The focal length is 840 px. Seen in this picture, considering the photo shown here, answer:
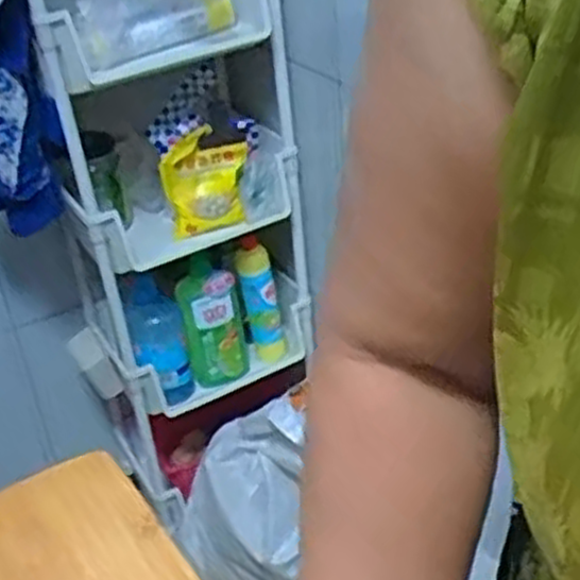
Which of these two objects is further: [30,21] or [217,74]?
[217,74]

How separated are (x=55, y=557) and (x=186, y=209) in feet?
2.623

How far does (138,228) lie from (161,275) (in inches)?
3.40

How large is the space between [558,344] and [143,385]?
1.099 metres

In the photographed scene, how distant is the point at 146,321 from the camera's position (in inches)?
51.42

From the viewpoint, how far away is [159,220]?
1357 mm

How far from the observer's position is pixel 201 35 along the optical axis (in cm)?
119.7

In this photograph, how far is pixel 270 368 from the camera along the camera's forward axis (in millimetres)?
1449

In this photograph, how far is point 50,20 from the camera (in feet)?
3.302

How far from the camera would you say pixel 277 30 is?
3.786 ft

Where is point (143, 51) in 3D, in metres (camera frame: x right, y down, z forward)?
(-0.202, -0.330, 1.155)

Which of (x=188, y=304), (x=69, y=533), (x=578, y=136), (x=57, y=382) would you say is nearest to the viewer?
(x=578, y=136)

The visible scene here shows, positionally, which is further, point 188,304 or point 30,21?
point 188,304

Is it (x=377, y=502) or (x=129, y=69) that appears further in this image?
(x=129, y=69)

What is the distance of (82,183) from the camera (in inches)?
46.43

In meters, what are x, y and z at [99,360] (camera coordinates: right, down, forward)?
(-0.328, 0.121, 1.443)

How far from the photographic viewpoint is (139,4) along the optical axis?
112.1 cm

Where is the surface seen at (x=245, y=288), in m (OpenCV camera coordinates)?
(-0.070, -0.003, 1.340)

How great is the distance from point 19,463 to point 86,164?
24.87 inches

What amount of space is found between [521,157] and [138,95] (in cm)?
100.7

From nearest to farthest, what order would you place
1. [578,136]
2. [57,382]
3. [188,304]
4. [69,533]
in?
1. [578,136]
2. [69,533]
3. [188,304]
4. [57,382]

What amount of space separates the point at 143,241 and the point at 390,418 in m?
1.036

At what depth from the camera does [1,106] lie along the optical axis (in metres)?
1.016
